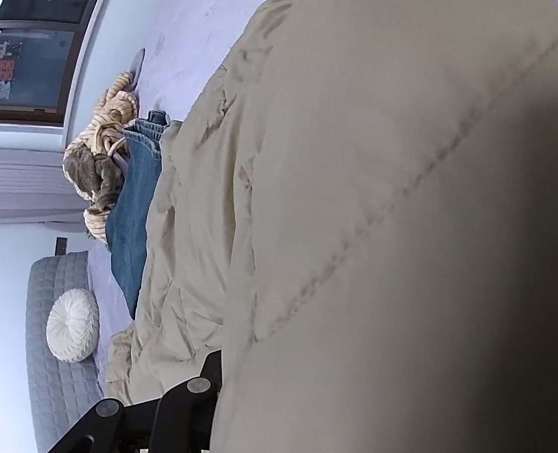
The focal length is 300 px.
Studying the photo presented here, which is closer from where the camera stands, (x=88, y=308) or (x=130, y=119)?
(x=130, y=119)

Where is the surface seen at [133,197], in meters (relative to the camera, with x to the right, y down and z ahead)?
(-0.324, -0.068, 0.621)

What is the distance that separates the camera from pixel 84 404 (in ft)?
3.36

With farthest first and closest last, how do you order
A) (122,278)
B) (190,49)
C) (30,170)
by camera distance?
(30,170) > (122,278) > (190,49)

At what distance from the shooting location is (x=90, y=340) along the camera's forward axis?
111.8 cm

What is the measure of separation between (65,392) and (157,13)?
1796 millimetres

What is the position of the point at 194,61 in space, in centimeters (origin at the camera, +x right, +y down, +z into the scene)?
(-15.1, -30.2, 47.7)

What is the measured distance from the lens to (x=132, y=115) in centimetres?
93.7

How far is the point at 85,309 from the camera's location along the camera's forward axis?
1169 mm

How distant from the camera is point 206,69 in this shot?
417 mm

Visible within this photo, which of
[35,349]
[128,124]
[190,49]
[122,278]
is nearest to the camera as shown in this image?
[190,49]

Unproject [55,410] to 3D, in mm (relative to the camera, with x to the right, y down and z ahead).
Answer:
(-1068, 840, 937)

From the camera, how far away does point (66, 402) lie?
992 millimetres

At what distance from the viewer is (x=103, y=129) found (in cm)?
77.1

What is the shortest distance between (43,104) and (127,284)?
171.4cm

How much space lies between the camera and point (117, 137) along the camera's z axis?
789 mm

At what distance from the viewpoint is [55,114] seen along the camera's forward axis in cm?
153.0

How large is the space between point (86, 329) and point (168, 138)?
127.1 cm

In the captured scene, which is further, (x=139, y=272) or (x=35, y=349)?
(x=35, y=349)

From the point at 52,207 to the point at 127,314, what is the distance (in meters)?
1.78

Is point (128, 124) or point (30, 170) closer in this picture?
point (128, 124)

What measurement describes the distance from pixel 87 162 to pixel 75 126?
1.24 meters

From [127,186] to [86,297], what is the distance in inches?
36.02
